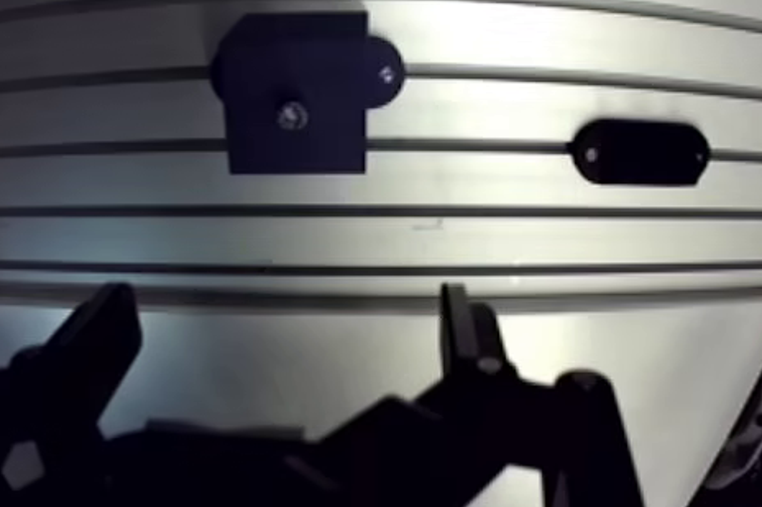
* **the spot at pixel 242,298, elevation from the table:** 0.0 cm.
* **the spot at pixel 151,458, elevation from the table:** 31.3 cm.
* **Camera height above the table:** 37.3 cm.
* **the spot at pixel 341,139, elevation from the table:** 7.1 cm.
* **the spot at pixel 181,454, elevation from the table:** 31.1 cm.
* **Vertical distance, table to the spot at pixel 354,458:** 31.2 cm.
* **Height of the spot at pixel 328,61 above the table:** 7.0 cm.
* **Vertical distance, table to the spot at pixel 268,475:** 31.9 cm.
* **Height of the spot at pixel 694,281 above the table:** 0.0 cm.
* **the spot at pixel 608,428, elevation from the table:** 30.5 cm.
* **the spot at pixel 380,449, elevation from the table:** 31.0 cm.
